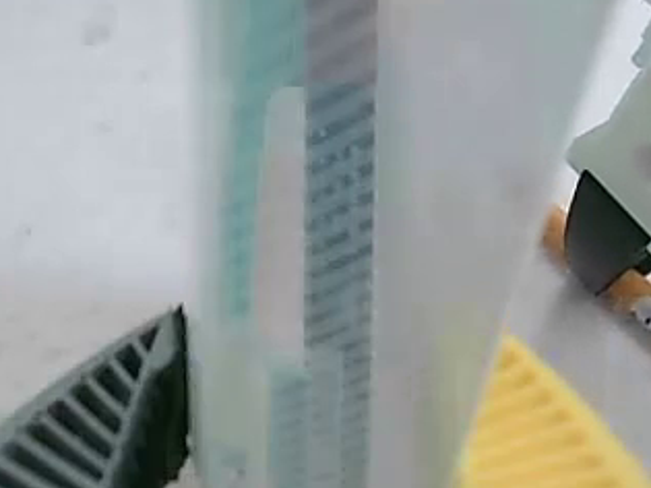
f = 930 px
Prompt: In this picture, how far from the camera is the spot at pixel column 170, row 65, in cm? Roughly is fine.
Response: 39 cm.

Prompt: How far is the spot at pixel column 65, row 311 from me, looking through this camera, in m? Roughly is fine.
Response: 0.30 m.

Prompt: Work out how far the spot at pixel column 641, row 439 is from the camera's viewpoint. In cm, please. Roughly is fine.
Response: 27 cm.

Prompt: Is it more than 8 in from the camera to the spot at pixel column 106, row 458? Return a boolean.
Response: False

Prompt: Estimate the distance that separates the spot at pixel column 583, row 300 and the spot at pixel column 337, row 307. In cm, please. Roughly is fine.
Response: 23 cm.

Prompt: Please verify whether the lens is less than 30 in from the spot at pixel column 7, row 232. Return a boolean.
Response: True

